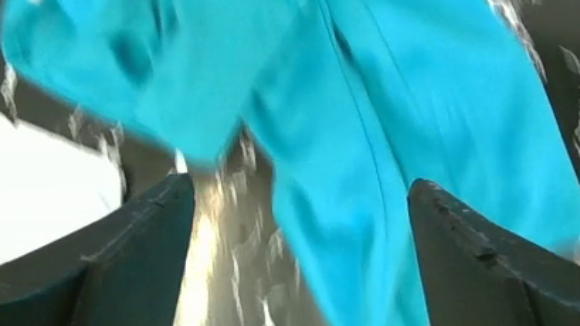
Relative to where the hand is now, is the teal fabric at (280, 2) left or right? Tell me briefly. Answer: Left!
